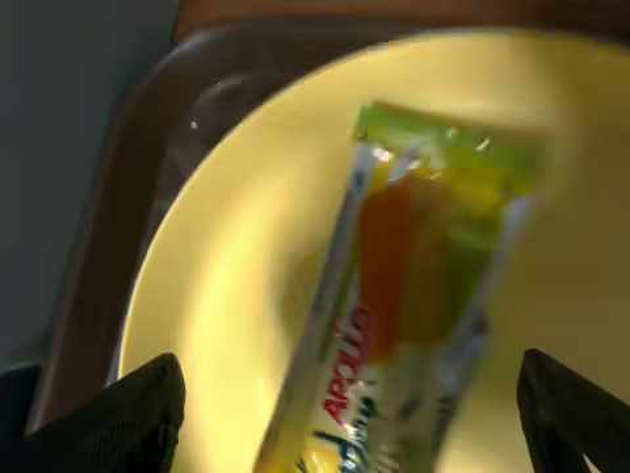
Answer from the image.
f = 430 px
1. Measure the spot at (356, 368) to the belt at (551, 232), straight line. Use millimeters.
no belt visible
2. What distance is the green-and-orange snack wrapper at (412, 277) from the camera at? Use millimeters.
109
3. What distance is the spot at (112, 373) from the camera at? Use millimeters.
154
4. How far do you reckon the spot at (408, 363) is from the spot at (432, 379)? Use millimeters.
7
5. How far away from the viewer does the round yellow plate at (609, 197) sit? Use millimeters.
103
